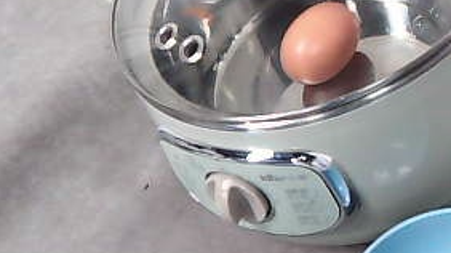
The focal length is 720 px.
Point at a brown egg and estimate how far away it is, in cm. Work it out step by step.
Pixel: (323, 36)
Endpoints: (287, 75), (351, 11)
Apparent size = √((351 - 287)² + (75 - 11)²) = 91 px
True size ≈ 5.6 cm
Distance from the camera = focal length × true size / apparent size = 720 × 5.6 / 91 = 44.3 cm
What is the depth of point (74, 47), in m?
0.673
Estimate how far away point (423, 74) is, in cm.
33.6
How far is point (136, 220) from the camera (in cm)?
53.1
